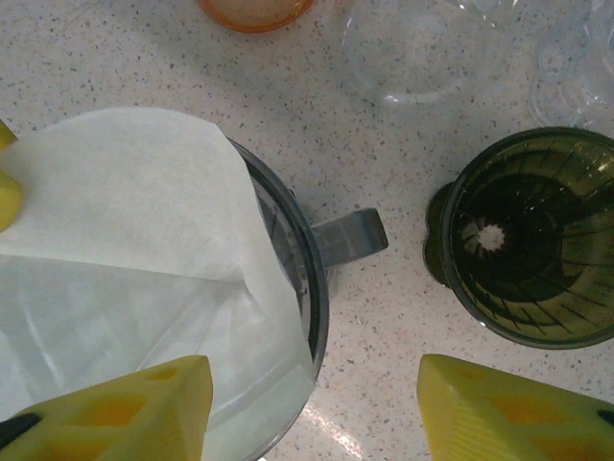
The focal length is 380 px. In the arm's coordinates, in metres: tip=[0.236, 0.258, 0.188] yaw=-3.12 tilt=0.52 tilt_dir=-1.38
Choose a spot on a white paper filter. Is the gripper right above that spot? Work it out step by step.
White paper filter: pixel (139, 263)
Spot straight below the gripper: (336, 294)
Gap right in the image ≈ -0.062 m
Gap up in the image ≈ 0.026 m
Image right, in the arm's axes = (cos(yaw), sin(yaw)) = (cos(-3.12), sin(-3.12)) = (-1.000, -0.022)
Image up, in the arm's axes = (-sin(yaw), cos(yaw)) = (0.022, -1.000)
Move = gap right * image right + gap up * image up = -0.062 * (-1.000, -0.022) + 0.026 * (0.022, -1.000) = (0.063, -0.025) m
Goal = tip + move = (0.236, 0.258) + (0.063, -0.025) = (0.299, 0.233) m
Length of the move = sqrt(0.063^2 + (-0.025)^2) = 0.068 m
Lined up (within 0.02 m)? 0.068 >= 0.02, so no
